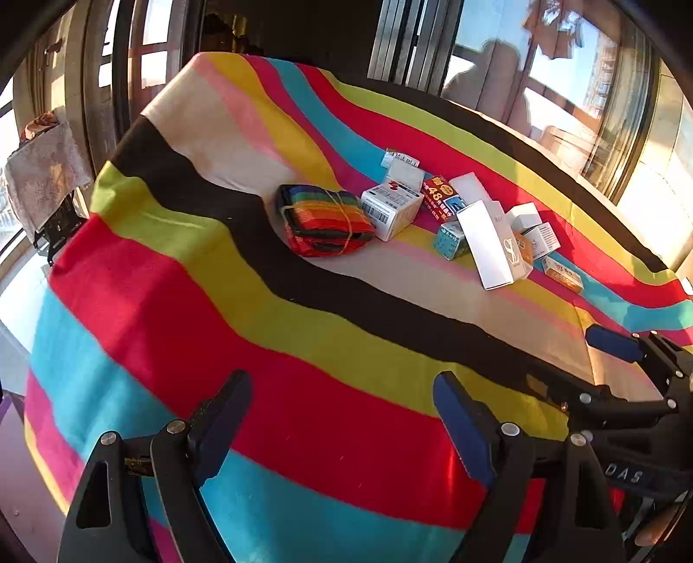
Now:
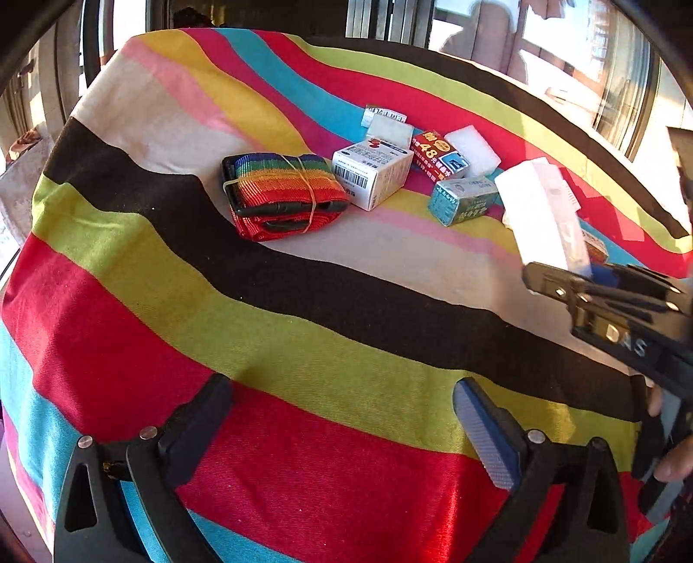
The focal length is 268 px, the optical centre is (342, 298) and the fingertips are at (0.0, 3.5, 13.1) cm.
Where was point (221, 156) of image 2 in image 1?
[277, 183]
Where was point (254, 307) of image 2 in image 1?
[303, 307]
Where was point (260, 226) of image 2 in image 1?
[309, 245]
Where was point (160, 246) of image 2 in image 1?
[233, 249]
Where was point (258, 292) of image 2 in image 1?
[306, 296]
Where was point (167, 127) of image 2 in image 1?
[227, 147]
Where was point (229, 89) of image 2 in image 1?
[279, 121]
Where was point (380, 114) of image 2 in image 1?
[398, 158]
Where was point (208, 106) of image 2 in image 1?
[264, 134]
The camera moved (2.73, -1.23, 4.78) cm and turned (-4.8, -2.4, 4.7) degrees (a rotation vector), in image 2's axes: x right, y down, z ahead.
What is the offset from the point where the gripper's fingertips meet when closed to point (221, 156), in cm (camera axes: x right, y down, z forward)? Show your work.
In image 1: (277, 183)
Lens distortion: too large to triangulate
Depth by eye ≈ 15.6 cm
Right of the camera ≈ -8.6 cm
Down from the camera ≈ -10.0 cm
From the fingertips = (right, down, depth) - fingertips = (-8.6, -10.0, 15.6) - (0.0, 3.5, 13.1) = (-8.6, -13.5, 2.5) cm
Between the fingers? no
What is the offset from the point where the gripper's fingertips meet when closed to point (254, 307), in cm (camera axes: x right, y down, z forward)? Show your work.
In image 1: (303, 307)
Lens distortion: small
Without the rotation = (303, 307) rotated by (4.8, 2.4, -4.7) degrees = (314, 287)
Parallax in x = 314 - 254 = 60 px
Pixels from centre = 314 - 342 = -28 px
Depth = (focal length * move right - pixels from centre * move ahead) / parallax = (268 * 2.73 - (-28) * 4.78) / 60 = (731.64 - (-133.84)) / 60 = 865.48 / 60 = 14.4 cm
Right of the camera ≈ -4.9 cm
Down from the camera ≈ 0.5 cm
From the fingertips = (right, down, depth) - fingertips = (-4.9, 0.5, 14.4) - (0.0, 3.5, 13.1) = (-4.9, -3.0, 1.3) cm
Between the fingers? no
